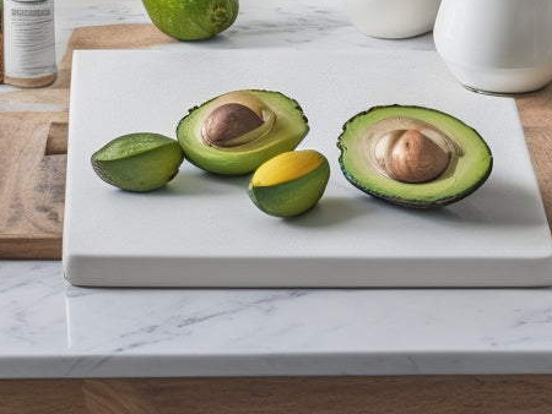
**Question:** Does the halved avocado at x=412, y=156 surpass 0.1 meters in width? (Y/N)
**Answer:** N.

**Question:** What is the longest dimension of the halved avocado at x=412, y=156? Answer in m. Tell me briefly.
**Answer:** Estimated 0.11 meters.

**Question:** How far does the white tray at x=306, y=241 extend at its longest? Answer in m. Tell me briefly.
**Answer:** I'd put the white tray at x=306, y=241 at 0.33 meters.

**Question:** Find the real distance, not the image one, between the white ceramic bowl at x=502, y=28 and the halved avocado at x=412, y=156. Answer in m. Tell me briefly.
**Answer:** It comes to 0.24 meters.

